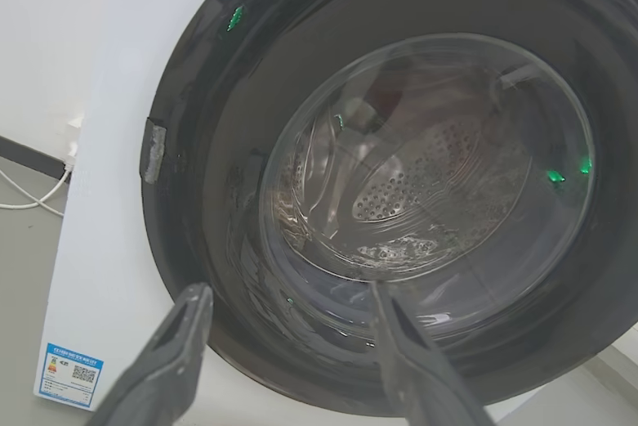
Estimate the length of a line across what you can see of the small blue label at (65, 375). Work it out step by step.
Actual span ≈ 7.3 cm
Edge pixels: (41, 368), (96, 385)
Span in the image = √((96 − 41)² + (385 − 368)²) = 58 px
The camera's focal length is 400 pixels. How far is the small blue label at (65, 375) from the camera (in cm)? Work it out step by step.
Distance from the camera = focal length × actual span / span in the image = 400 × 7.3 / 58 = 50.3 cm
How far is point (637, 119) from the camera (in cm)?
31.2
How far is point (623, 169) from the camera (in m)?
0.338
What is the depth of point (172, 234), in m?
0.364
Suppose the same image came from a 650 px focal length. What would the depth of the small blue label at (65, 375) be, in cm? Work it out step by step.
Distance from the camera = focal length × actual span / span in the image = 650 × 7.3 / 58 = 81.8 cm
